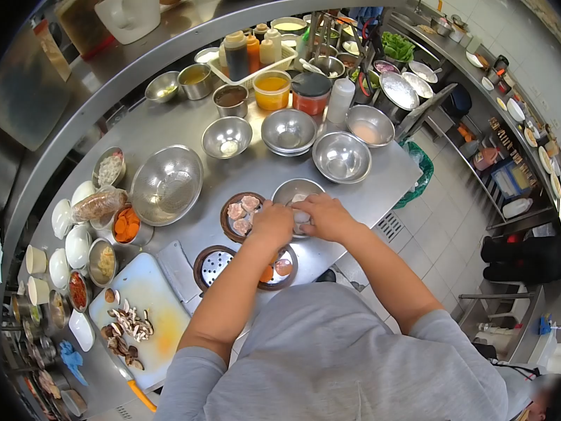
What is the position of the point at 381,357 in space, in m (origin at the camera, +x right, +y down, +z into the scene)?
(0.122, 0.183, 0.201)

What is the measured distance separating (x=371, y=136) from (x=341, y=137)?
14.3cm

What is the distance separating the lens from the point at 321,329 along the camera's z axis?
0.955ft

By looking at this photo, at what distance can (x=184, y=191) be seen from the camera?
1.974ft

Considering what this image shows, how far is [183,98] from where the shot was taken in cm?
75.4

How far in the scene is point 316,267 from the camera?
0.56m

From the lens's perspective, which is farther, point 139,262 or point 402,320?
point 139,262

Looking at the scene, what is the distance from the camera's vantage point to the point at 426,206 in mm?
1499

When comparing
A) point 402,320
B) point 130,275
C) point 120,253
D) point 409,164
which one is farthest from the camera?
point 409,164

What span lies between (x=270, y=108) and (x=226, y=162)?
26.9 cm

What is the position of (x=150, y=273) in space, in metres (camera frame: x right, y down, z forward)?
(-0.383, 0.180, 0.531)

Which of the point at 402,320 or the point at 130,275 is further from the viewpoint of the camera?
the point at 130,275

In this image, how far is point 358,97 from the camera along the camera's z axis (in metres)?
0.73

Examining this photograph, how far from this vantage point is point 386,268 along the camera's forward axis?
34.7 centimetres

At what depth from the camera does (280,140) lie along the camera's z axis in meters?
0.66

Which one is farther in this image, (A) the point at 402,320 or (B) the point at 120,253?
(B) the point at 120,253

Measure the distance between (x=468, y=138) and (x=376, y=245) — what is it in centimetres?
215.2

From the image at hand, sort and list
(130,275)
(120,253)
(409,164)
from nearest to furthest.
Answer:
(130,275) < (120,253) < (409,164)

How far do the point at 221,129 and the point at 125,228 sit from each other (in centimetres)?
42.5

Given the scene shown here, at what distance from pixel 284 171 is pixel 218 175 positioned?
0.696 feet

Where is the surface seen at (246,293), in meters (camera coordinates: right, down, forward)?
(-0.059, 0.142, 0.349)

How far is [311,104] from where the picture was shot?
686 millimetres

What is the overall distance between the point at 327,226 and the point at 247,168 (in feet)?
1.24
